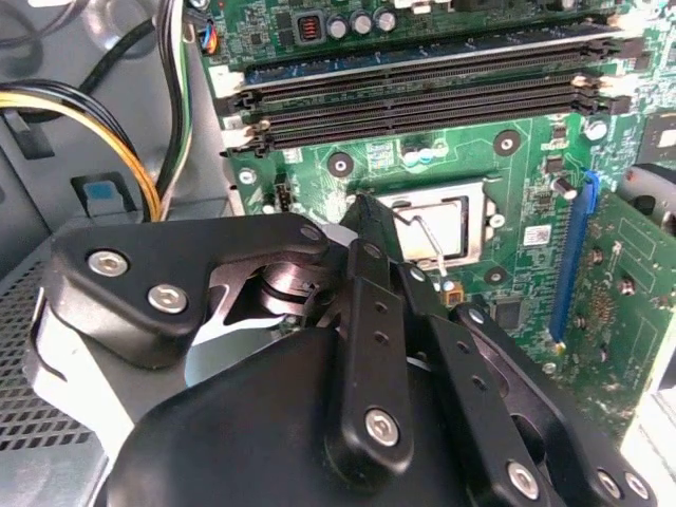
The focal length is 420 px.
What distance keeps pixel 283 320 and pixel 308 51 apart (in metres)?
0.108

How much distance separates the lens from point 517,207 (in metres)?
0.204

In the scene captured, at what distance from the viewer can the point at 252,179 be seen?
0.632 ft

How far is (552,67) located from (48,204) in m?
0.244

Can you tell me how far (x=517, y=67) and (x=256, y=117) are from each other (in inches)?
4.19

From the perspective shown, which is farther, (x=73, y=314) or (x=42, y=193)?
(x=42, y=193)

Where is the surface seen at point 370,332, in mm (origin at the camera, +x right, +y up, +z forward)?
(7, -17, 85)

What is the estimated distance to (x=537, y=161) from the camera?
0.627 feet

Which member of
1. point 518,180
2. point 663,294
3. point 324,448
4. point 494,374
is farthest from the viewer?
point 518,180

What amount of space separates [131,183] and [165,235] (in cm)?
13.9

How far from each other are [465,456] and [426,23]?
0.151 m

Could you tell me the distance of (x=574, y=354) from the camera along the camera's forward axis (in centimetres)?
22.5

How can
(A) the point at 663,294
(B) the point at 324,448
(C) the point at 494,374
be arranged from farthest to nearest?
(A) the point at 663,294 → (C) the point at 494,374 → (B) the point at 324,448

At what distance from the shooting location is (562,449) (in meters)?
0.090

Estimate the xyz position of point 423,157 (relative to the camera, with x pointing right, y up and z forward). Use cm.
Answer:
(3.7, 4.0, 18.0)

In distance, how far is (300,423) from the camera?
6.8cm

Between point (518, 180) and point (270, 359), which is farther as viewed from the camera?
point (518, 180)

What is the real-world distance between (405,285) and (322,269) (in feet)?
0.081

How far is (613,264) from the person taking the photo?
17.9 centimetres

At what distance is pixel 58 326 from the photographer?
0.072 m

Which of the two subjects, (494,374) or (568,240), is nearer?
(494,374)

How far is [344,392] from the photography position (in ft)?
0.224

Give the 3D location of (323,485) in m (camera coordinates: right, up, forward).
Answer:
(-0.002, -0.034, 0.060)
